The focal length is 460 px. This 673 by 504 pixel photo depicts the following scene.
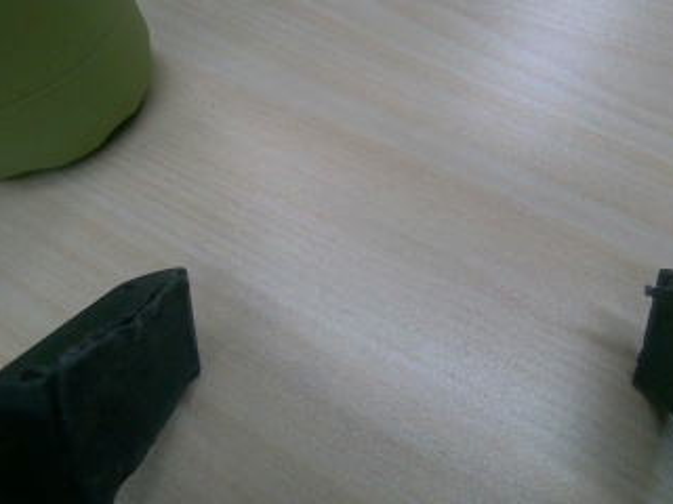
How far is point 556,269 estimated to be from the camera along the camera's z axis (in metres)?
0.10

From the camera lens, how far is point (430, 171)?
0.389ft

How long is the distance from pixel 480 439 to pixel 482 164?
0.07 meters

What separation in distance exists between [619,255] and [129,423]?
107 millimetres

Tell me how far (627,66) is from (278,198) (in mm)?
112

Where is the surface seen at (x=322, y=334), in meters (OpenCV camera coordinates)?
(-0.003, 0.018, 0.101)

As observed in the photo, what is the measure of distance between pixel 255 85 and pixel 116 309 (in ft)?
0.29

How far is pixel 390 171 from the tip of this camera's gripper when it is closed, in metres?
0.03

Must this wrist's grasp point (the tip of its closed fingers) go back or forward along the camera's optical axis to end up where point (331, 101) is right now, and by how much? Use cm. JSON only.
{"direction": "forward", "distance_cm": 2.0}

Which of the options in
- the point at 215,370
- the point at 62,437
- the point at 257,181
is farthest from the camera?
the point at 257,181

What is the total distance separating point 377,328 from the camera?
101mm

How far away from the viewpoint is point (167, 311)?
0.246 ft

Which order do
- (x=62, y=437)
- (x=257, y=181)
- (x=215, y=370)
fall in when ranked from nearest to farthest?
(x=62, y=437) < (x=215, y=370) < (x=257, y=181)

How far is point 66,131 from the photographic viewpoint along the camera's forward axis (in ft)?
0.37

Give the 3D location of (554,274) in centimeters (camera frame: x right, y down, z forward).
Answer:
(5.1, 0.5, 10.3)

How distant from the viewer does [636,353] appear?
0.09m

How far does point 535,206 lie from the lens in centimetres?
11.2

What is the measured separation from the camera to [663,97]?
4.91 inches

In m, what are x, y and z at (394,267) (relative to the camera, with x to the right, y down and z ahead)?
(0.014, 0.004, 0.107)

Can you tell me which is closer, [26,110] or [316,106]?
[26,110]

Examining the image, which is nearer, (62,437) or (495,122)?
(62,437)

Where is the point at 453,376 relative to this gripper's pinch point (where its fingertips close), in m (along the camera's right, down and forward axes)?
(0.007, 0.020, -0.016)

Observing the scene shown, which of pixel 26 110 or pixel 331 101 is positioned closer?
pixel 26 110

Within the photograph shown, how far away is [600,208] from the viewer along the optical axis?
110 mm

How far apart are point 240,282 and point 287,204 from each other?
0.076 ft

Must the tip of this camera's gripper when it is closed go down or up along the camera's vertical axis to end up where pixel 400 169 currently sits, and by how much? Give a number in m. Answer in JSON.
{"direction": "up", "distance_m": 0.028}

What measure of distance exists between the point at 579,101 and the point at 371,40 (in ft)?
0.21
